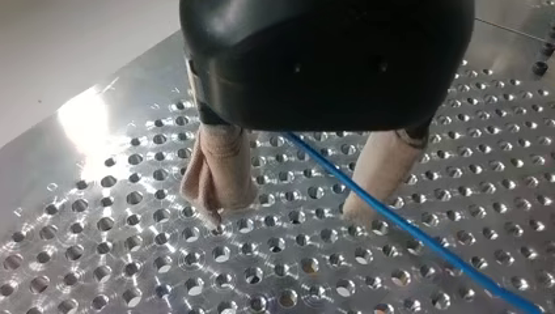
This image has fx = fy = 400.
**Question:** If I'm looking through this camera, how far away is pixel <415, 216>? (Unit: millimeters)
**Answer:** About 218 mm

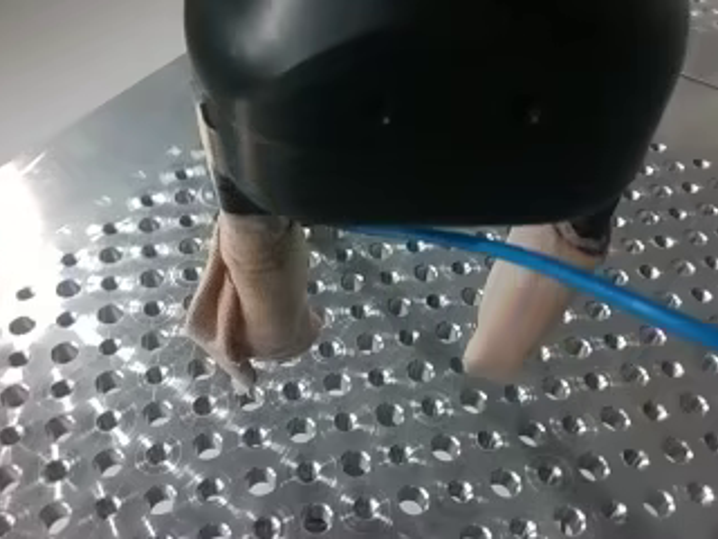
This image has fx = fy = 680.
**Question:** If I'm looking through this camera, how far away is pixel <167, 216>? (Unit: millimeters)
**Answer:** About 270 mm

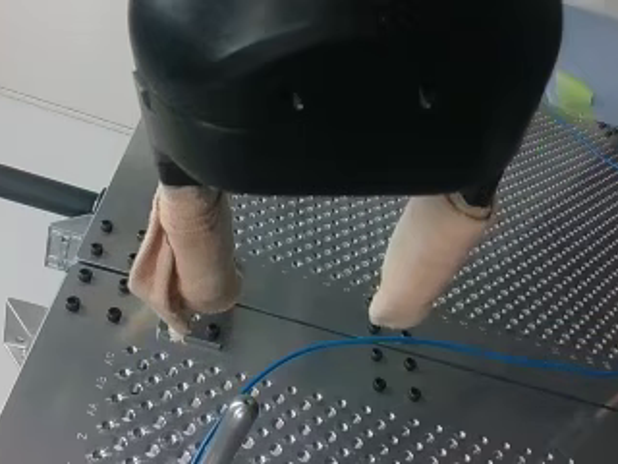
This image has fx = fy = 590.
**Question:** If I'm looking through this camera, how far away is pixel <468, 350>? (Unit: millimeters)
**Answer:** About 537 mm

